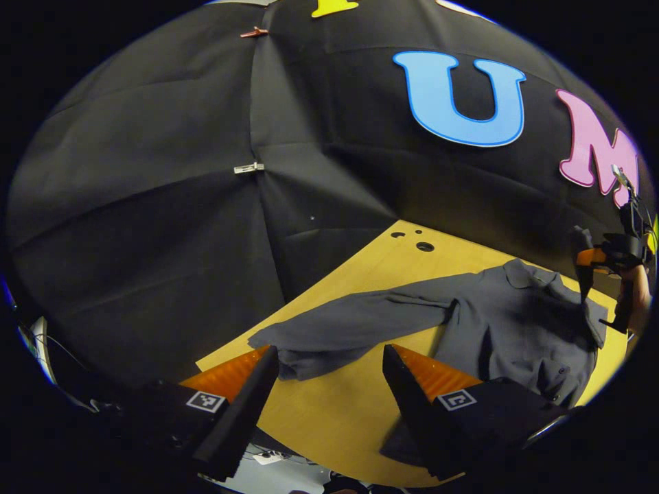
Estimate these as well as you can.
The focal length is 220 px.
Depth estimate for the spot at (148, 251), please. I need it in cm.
Approximately 46.1 cm.
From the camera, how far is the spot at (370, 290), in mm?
Close to 454 mm.
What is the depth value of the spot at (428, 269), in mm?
Somewhere near 509 mm.
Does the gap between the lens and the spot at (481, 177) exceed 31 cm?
yes
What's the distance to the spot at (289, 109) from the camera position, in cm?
The spot at (289, 109) sits about 60.1 cm away.
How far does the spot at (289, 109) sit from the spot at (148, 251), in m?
My estimate is 0.670 m.
